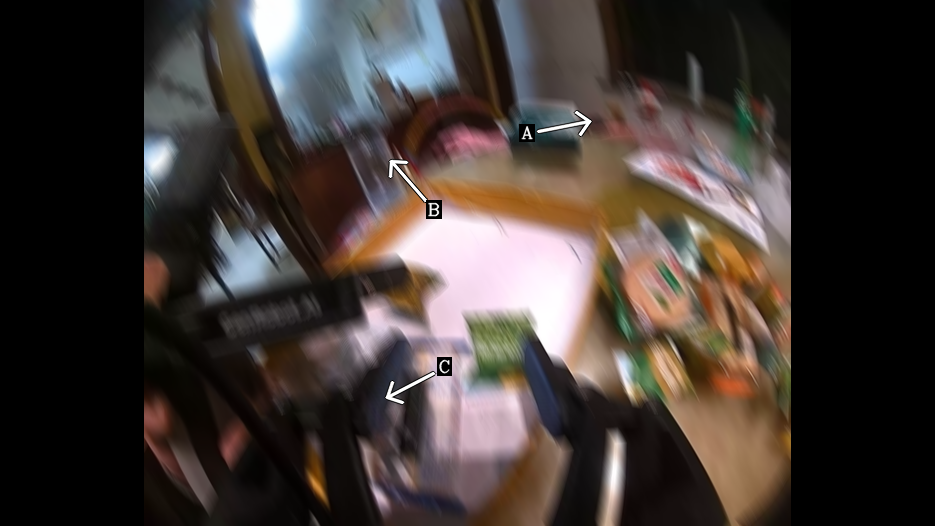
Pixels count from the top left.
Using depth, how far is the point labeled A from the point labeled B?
58.3cm
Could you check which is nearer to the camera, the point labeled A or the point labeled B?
The point labeled B
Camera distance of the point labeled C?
8.5cm
